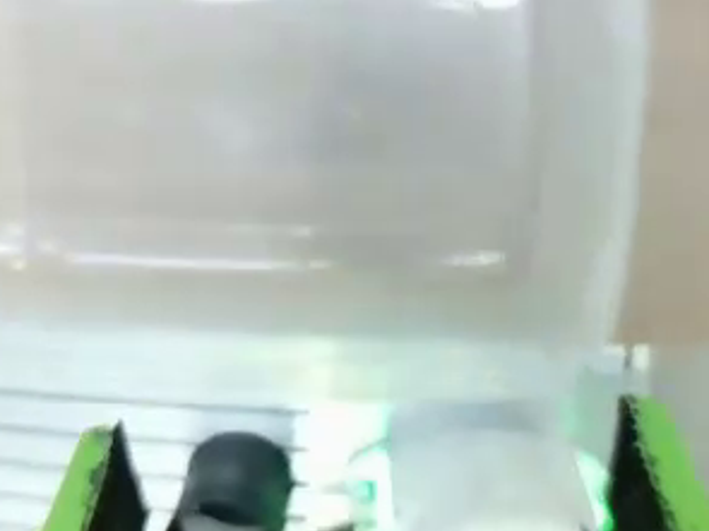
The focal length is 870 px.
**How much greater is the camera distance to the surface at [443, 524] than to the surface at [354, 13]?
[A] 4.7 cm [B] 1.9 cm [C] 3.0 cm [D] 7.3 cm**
[D]

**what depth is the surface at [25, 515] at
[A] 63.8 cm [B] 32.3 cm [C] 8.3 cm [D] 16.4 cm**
[A]

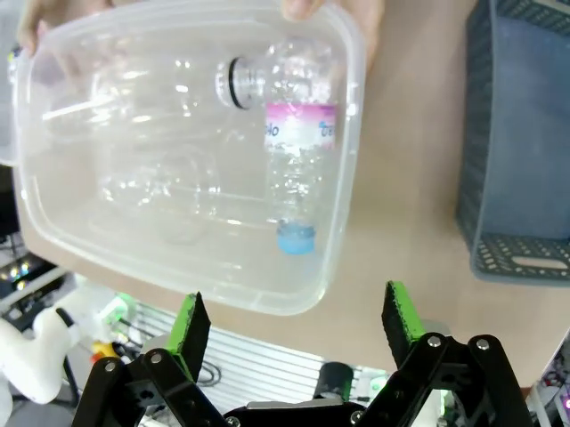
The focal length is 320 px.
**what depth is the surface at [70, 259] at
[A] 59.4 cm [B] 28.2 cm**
[A]

